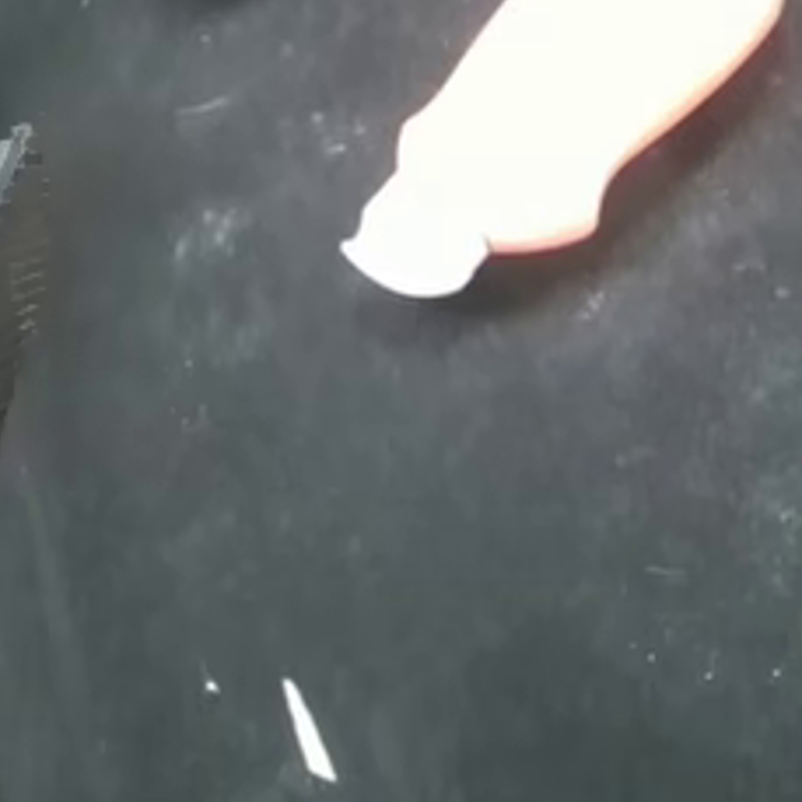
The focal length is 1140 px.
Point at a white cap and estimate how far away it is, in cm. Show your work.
Position in the image: (411, 246)
Endpoints: (388, 289), (446, 202)
Size in the image = sqrt((446 - 388)^2 + (289 - 202)^2) = 105 px
True size ≈ 2.4 cm
Depth = focal length * true size / size in the image = 1140 * 2.4 / 105 = 26.1 cm
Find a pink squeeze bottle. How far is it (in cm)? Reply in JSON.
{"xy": [639, 15], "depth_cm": 26.4}
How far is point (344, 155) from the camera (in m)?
0.304
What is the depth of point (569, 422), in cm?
24.3
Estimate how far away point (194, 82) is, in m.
0.339
